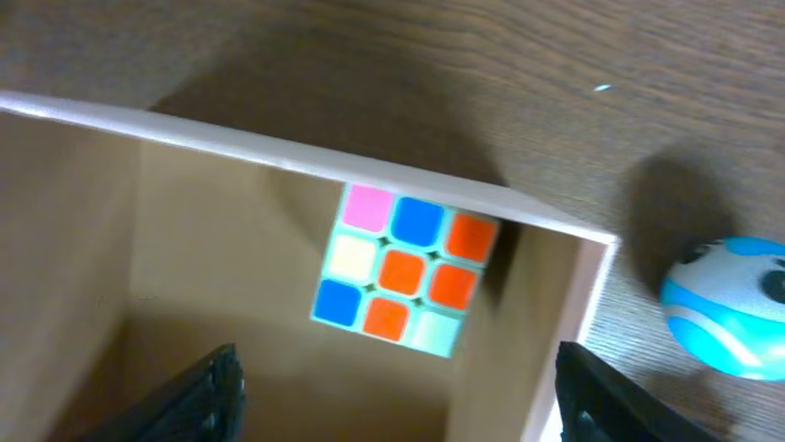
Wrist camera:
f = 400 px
Once the image is turned upside down by a half-turn rotation, is the colour cube at pixel (410,246) on the right or left of the blue ball? -> Right
Which way does the colour cube at pixel (410,246) slide in the picture if it's pulled away from the blue ball, right or left? -> Left
